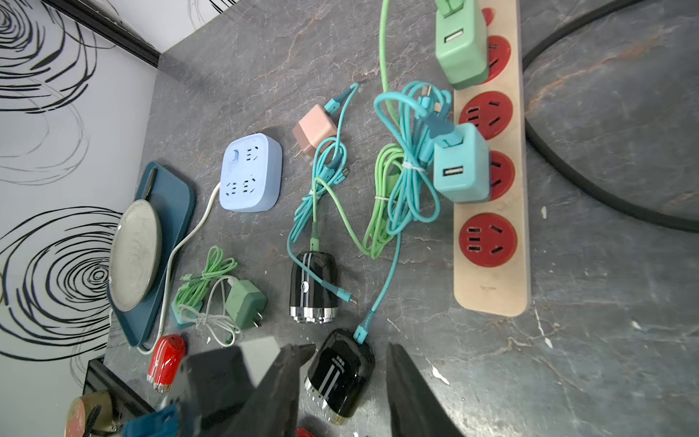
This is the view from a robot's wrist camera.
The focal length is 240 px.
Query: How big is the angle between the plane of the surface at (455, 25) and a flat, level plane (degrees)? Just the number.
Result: 9
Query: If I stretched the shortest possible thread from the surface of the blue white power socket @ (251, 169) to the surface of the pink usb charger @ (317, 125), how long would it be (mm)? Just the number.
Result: 35
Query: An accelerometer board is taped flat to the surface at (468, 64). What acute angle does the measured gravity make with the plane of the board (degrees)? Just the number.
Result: 3
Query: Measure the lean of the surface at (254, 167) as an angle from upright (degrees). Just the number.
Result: 89
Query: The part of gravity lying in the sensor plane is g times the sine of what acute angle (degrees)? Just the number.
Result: 30
